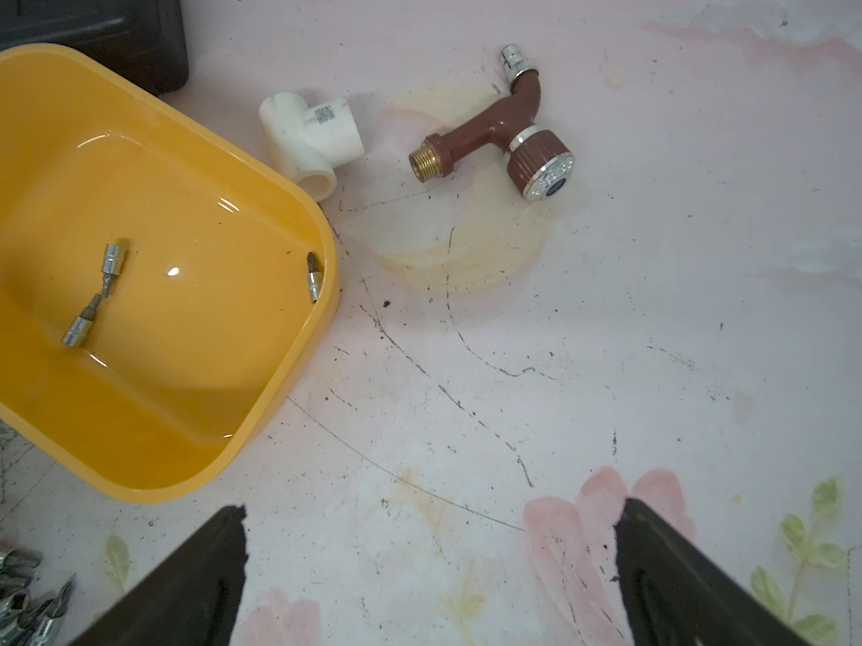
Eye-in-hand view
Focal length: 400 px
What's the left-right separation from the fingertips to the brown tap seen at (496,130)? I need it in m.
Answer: right by 0.04 meters
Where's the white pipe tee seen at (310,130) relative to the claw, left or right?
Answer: left
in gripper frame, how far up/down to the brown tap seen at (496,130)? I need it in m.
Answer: up by 0.06 meters
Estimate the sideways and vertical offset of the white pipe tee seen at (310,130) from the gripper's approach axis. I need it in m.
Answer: left by 0.08 meters and up by 0.07 meters
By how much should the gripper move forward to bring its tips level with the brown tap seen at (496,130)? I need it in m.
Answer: 0.22 meters
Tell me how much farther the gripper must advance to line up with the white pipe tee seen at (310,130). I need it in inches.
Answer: 8 inches
